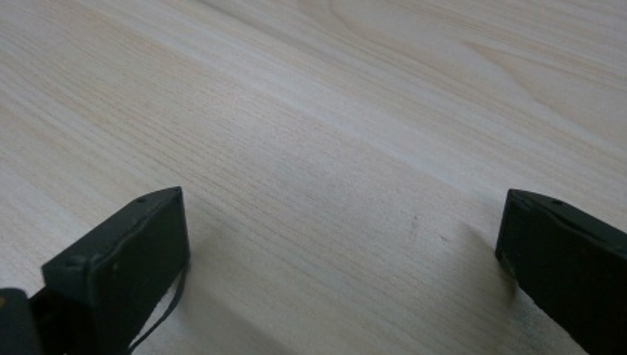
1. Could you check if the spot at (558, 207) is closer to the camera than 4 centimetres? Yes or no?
no
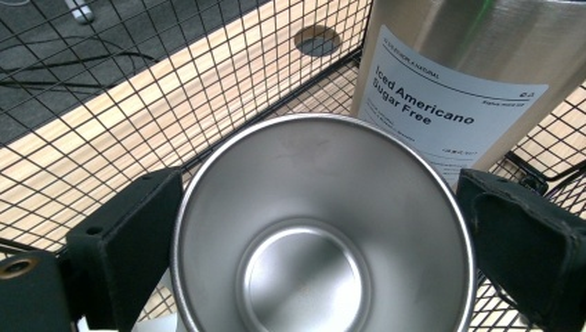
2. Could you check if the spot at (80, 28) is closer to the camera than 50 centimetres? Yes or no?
no
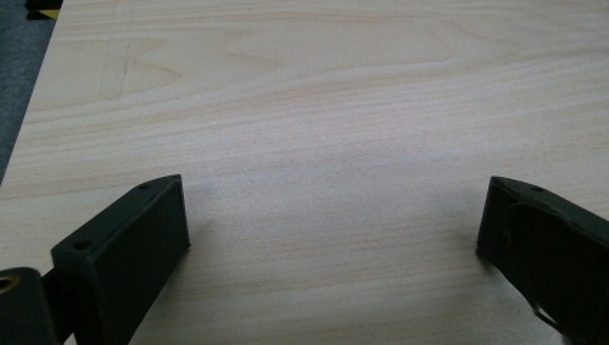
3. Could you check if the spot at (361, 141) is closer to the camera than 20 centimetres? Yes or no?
yes
